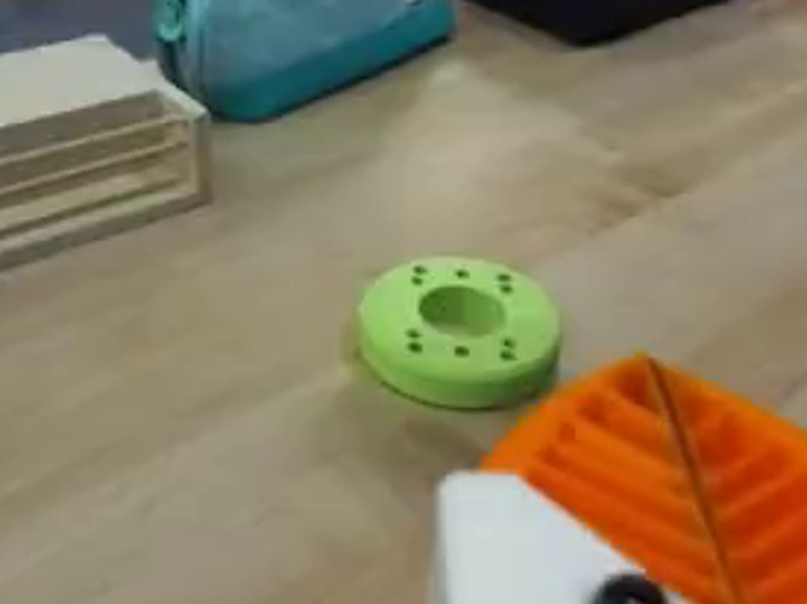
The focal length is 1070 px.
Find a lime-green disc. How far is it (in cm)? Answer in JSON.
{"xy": [462, 321], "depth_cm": 47.8}
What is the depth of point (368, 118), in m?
0.648
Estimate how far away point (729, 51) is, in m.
0.778
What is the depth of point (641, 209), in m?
0.583
